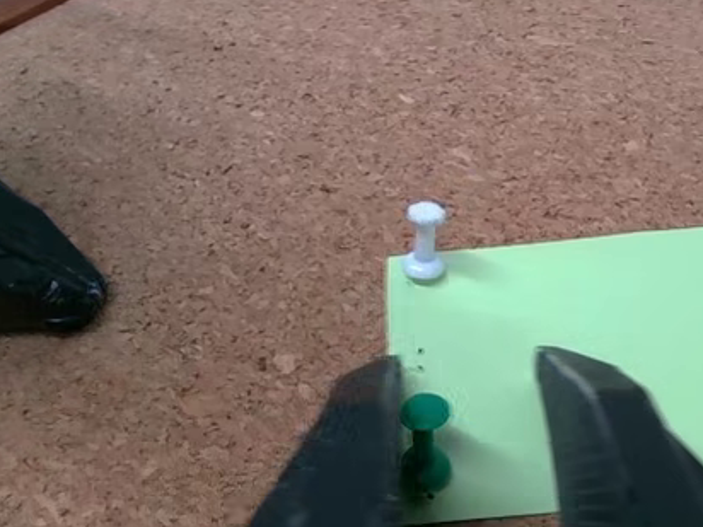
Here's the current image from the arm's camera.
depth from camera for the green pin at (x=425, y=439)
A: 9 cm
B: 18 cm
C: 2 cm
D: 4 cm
A

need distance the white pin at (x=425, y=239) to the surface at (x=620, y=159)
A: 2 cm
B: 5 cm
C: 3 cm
B

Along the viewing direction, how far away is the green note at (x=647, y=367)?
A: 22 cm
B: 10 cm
B

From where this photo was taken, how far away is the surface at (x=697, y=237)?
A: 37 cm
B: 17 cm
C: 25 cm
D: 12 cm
D

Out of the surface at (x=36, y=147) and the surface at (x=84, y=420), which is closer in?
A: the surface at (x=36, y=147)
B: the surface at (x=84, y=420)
B

